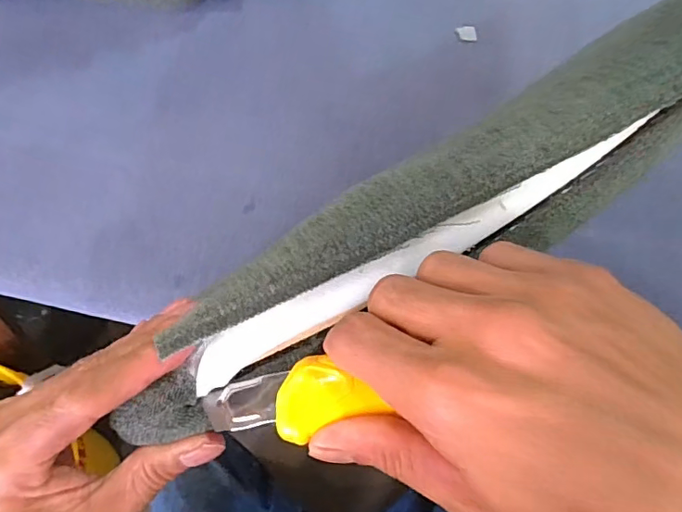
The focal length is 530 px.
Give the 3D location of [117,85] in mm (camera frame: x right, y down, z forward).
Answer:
(-211, -159, 505)

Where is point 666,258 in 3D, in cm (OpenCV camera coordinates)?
(27.3, 0.3, 44.1)

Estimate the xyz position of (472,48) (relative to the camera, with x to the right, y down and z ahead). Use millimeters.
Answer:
(131, -206, 538)

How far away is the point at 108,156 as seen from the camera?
470mm

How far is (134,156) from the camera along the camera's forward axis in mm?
472

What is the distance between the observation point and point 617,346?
15.4 cm

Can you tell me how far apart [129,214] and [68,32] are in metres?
0.23

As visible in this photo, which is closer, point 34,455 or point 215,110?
point 34,455

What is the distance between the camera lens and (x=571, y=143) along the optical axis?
0.23 metres

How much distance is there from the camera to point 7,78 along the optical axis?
51.1cm

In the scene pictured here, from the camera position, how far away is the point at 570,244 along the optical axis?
460mm

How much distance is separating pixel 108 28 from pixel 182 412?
47.4 cm

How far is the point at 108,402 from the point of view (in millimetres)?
191

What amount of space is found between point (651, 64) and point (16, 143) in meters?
0.49

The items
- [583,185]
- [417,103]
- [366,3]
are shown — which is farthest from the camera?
[366,3]

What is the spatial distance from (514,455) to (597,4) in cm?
55.5

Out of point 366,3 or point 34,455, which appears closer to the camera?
point 34,455

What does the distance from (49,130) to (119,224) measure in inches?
4.63

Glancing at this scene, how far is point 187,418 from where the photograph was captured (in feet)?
0.68

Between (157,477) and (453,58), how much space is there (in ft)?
1.51

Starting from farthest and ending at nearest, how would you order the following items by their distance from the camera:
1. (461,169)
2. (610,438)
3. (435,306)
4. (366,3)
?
(366,3), (461,169), (435,306), (610,438)

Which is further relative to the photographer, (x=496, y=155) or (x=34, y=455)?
(x=496, y=155)

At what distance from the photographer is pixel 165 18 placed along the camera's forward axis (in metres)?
0.55
